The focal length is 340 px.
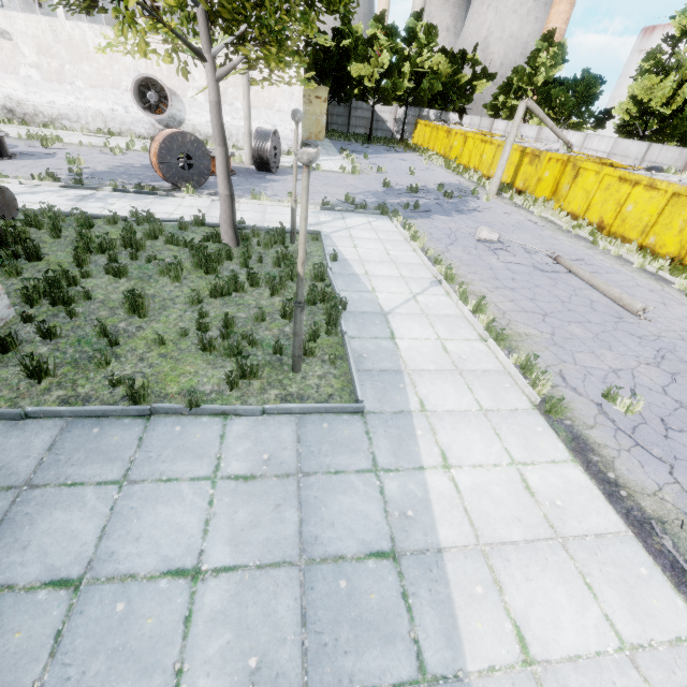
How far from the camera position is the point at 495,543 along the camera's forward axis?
12.8 feet

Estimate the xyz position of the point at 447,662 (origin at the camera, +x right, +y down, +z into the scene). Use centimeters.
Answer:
(90, 279, 300)

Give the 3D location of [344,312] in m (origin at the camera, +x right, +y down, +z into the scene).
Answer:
(0.01, -0.68, 7.61)

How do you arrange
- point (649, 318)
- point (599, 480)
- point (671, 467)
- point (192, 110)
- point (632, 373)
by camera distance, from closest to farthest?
point (599, 480)
point (671, 467)
point (632, 373)
point (649, 318)
point (192, 110)

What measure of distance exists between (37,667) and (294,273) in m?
7.33

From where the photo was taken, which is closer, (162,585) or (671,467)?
(162,585)

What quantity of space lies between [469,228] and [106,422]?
1429 cm

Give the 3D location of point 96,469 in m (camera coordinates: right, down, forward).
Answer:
(-2.91, 1.48, 4.04)

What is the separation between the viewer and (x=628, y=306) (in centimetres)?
938

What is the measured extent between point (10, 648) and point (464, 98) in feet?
180

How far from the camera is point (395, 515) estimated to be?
401 centimetres

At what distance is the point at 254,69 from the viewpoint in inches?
300

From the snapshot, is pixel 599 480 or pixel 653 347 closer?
pixel 599 480

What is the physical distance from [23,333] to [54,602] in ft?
15.5

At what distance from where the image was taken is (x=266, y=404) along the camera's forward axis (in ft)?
17.0

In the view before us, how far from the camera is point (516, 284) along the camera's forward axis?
1007cm

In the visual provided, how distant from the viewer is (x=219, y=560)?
11.2 ft

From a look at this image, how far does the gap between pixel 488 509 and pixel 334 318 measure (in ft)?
14.0

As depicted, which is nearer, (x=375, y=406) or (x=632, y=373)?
(x=375, y=406)

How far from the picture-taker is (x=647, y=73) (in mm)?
21469

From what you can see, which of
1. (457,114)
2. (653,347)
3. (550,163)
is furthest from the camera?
(457,114)

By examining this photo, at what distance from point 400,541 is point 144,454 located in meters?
3.24

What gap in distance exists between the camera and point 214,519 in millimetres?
3744
